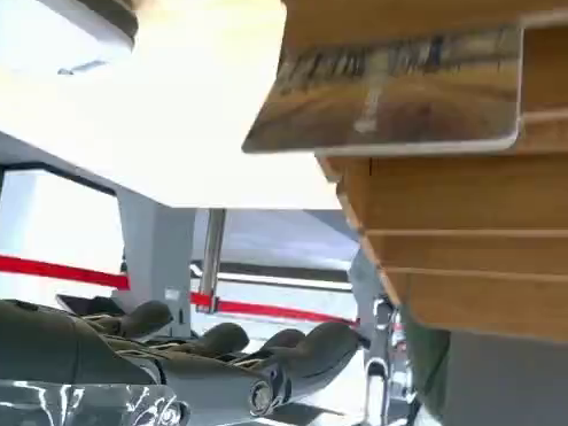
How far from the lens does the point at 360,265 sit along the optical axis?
3.40 m

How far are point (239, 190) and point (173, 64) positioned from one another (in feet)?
1.00

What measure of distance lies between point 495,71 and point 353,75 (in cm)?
3.0

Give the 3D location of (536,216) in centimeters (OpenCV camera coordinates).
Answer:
(8.1, 0.1, 17.0)

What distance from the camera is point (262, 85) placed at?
0.34 metres

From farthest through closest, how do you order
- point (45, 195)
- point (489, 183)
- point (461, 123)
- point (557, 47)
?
point (45, 195), point (489, 183), point (557, 47), point (461, 123)

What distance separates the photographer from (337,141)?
104mm

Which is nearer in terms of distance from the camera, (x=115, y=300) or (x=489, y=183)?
(x=489, y=183)

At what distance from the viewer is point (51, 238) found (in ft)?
11.06

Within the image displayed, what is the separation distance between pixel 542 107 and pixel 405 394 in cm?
213.0

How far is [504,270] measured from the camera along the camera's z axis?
0.624ft

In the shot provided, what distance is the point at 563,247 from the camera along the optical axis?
0.603 feet

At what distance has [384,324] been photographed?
2.13m

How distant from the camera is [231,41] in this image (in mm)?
287

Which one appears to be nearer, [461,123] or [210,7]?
[461,123]

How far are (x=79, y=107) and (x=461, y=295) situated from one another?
1.081 feet

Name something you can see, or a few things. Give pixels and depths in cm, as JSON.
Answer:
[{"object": "box", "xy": [549, 213], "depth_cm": 16.9}, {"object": "printed card", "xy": [387, 92], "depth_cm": 11.0}, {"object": "sensor", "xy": [32, 18], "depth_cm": 22.2}]

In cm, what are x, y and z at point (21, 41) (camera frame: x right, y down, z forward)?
(-13.6, -8.9, 24.4)
